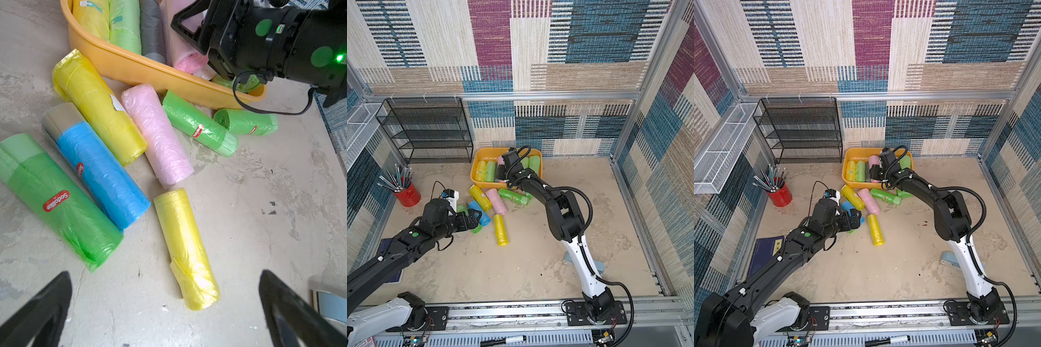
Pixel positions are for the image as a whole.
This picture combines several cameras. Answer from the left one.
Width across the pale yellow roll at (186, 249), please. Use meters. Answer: 0.04 meters.
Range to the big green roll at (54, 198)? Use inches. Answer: 7 inches.
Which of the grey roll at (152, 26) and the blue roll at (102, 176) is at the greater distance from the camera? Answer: The grey roll.
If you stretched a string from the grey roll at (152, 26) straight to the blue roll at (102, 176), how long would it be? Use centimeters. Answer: 24 centimeters.
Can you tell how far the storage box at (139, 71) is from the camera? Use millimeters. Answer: 262 millimeters.
